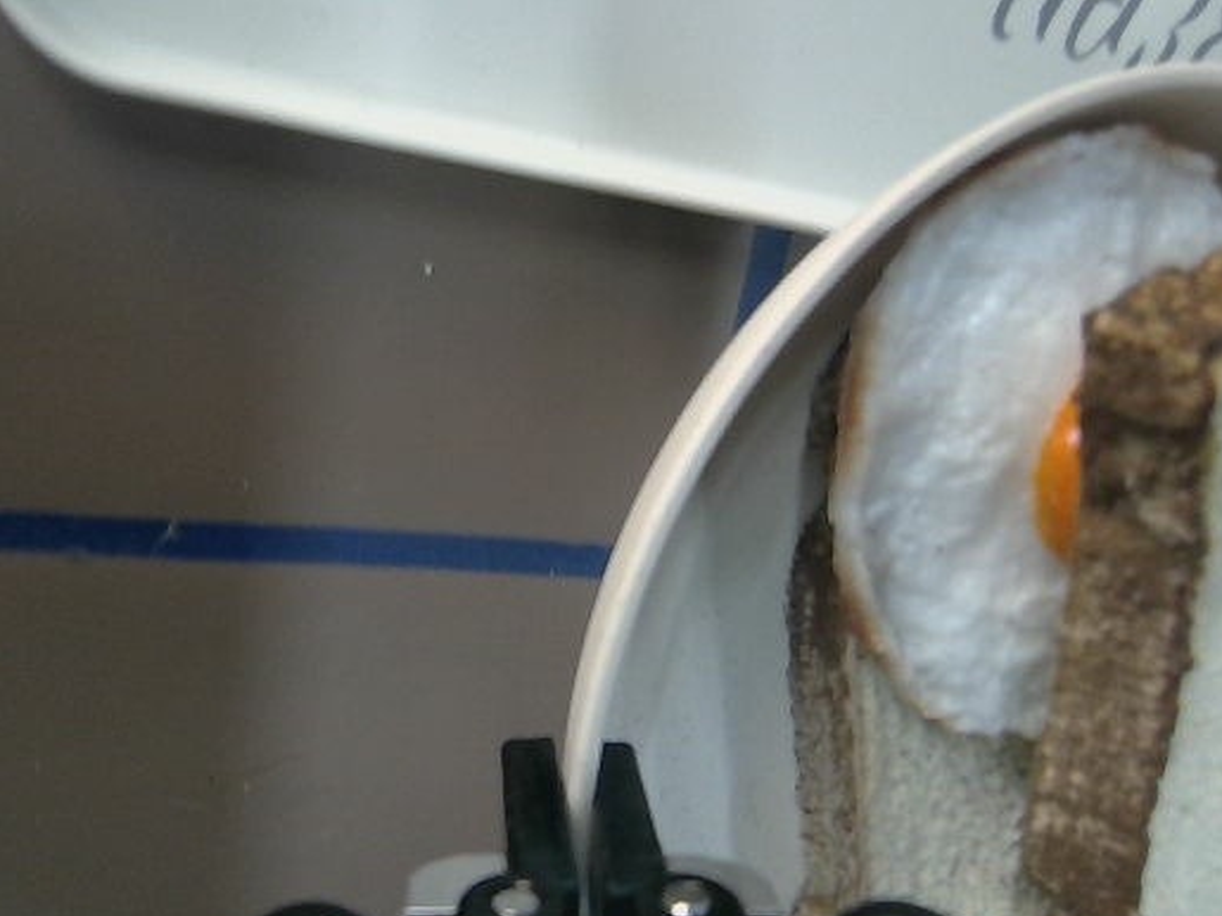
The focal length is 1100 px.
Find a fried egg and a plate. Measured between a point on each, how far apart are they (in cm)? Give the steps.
Fried egg: at (950, 480), depth ≈ 15.8 cm
Plate: at (722, 29), depth ≈ 25.9 cm
Difference in the image plane ≈ 10.1 cm
Depth difference = 25.9 - 15.8 = 10.1 cm
Straight-line distance = √(difference in the image plane² + depth difference²) = √(10.1² + 10.1²) = 14.3 cm
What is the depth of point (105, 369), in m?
0.25
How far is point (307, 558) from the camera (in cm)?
27.6
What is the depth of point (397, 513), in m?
0.28
